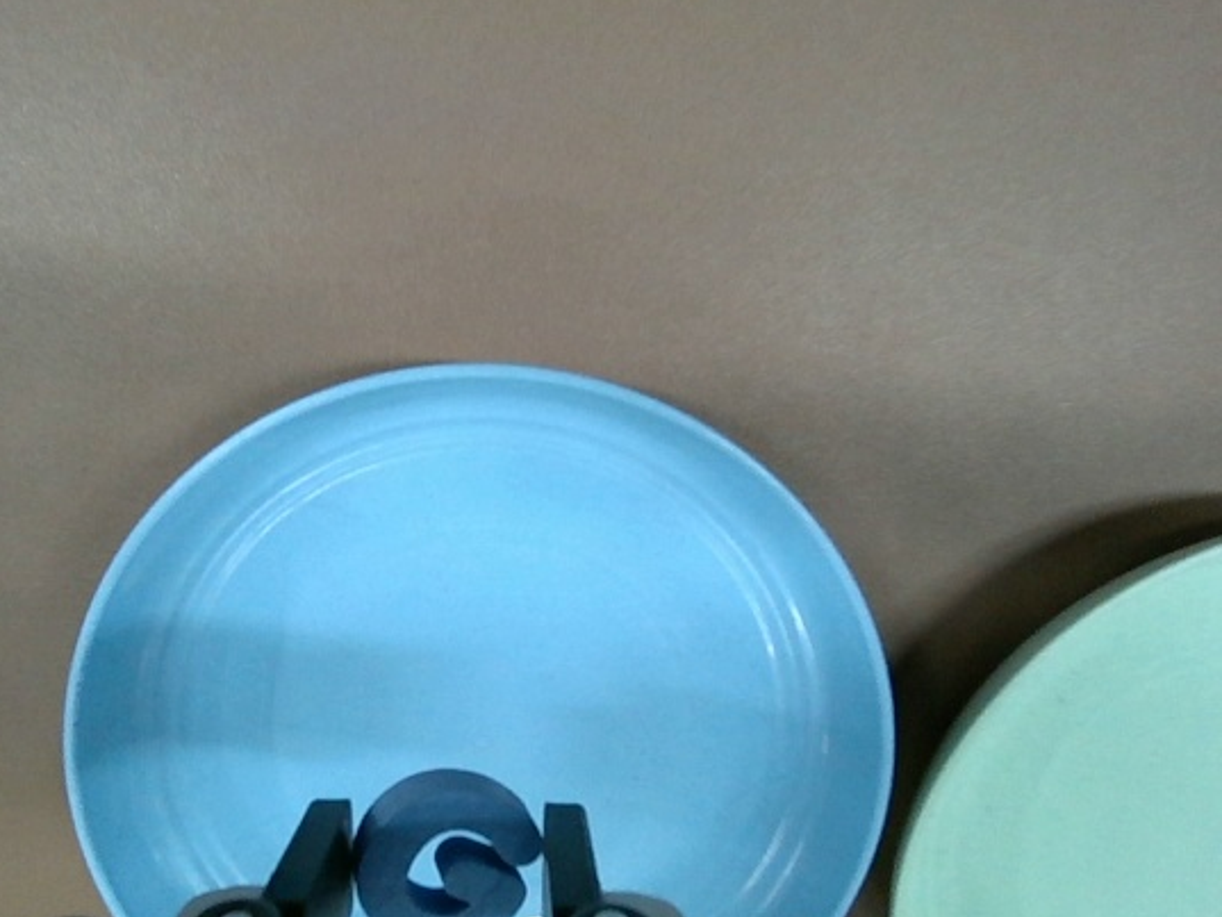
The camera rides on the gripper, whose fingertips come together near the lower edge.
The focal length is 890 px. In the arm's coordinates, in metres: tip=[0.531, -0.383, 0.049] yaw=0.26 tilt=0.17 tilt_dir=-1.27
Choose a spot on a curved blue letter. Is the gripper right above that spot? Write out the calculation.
Curved blue letter: at (440, 893)
Going straight down, the gripper lands at: (445, 878)
Offset right in the picture: about 0.000 m
Offset up in the picture: about 0.003 m
Picture right, in the arm's axes = (cos(yaw), sin(yaw)) = (cos(0.26), sin(0.26)) = (0.966, 0.257)
Picture up, in the arm's axes = (-sin(yaw), cos(yaw)) = (-0.257, 0.966)
Move = offset right * picture right + offset up * picture up = 0.000 * (0.966, 0.257) + 0.003 * (-0.257, 0.966) = (-0.001, 0.003) m
New position = tip + move = (0.531, -0.383) + (-0.001, 0.003) = (0.530, -0.380) m
Length of the move = sqrt((-0.001)^2 + 0.003^2) = 0.003 m
Lined up (within 0.02 m)? 0.003 < 0.02, so yes
